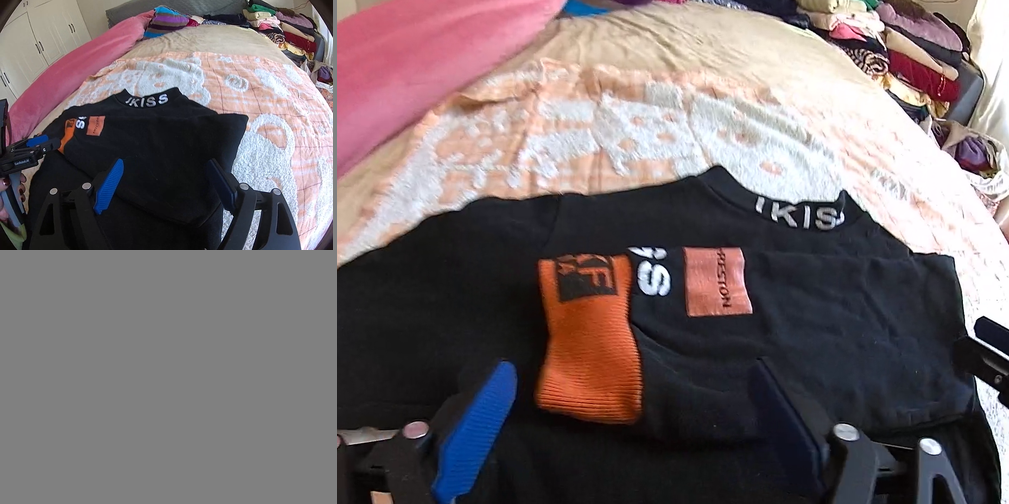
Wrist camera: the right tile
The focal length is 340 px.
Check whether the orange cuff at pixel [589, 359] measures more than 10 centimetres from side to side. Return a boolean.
False

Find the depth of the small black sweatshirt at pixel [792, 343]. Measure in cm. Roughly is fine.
18 centimetres

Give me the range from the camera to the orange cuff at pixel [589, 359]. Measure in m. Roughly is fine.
0.15 metres

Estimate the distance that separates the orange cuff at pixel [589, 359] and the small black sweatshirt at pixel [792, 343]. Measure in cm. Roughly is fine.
12 centimetres

